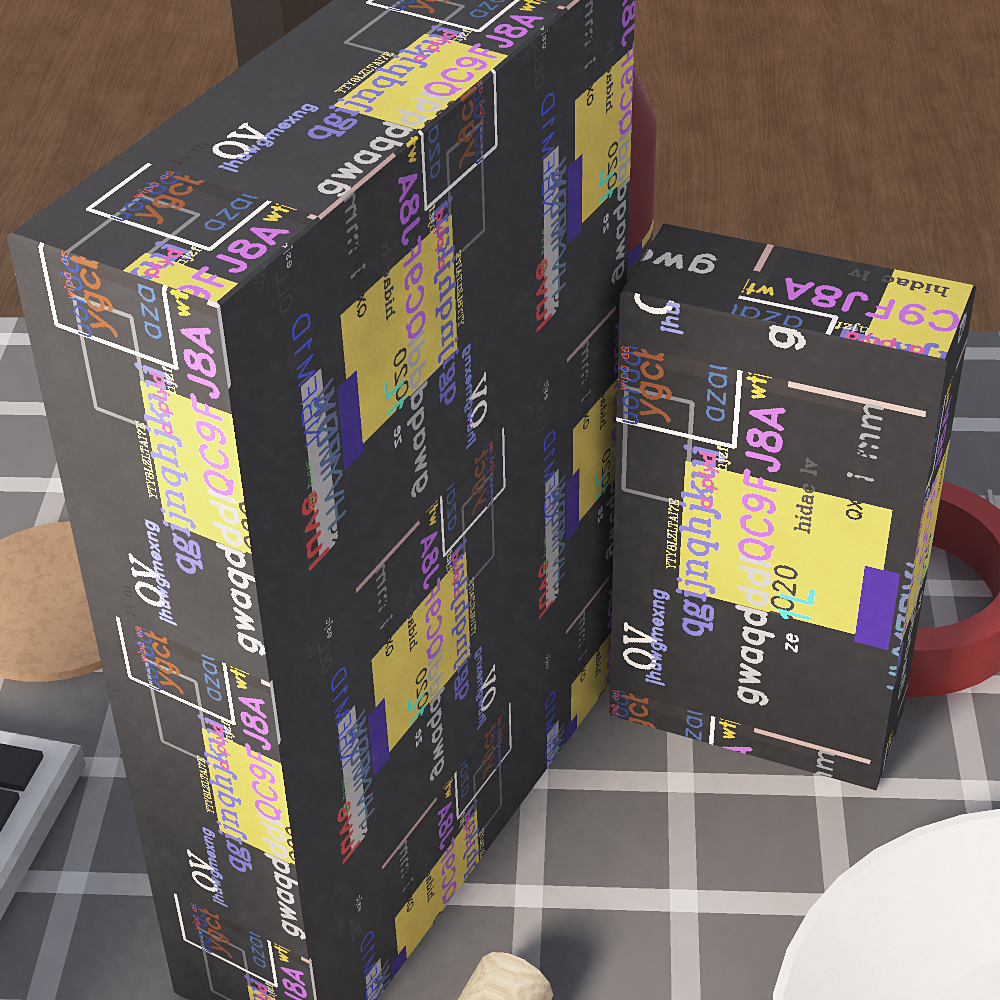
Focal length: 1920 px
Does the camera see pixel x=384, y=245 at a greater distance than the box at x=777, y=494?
No.

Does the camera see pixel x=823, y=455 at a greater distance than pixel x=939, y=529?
No.

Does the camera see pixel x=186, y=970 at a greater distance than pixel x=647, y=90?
No.

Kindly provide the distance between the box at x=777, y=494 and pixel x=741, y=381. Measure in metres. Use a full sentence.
Between the box at x=777, y=494 and pixel x=741, y=381, the distance is 0.043 meters.

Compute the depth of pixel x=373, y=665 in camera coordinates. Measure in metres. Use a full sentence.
The depth of pixel x=373, y=665 is 0.520 meters.

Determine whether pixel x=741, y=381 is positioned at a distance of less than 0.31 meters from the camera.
No.

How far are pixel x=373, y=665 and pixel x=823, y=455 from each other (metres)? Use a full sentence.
The direct distance between pixel x=373, y=665 and pixel x=823, y=455 works out to 0.155 meters.

